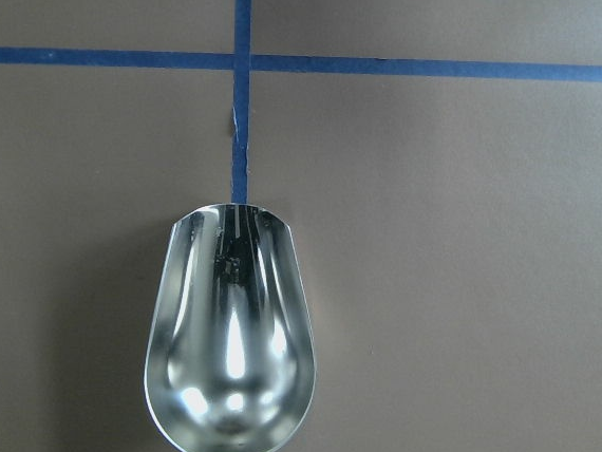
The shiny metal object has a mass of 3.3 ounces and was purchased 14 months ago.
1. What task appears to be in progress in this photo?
The task appears to involve a scoop positioned over a surface marked with blue lines, although its exact purpose is not clear.
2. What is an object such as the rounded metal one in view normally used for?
It is normally used for picking up and transferring loose materials such as grains, powders or ice.
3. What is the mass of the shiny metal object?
The shiny metal object has a mass of 3.3 ounces.
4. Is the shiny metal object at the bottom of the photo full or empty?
The shiny metal object appears to be empty.
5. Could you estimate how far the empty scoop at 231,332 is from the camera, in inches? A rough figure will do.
about 12 inches
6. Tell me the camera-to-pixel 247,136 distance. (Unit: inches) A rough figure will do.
about 12 inches
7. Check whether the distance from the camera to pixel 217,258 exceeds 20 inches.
no
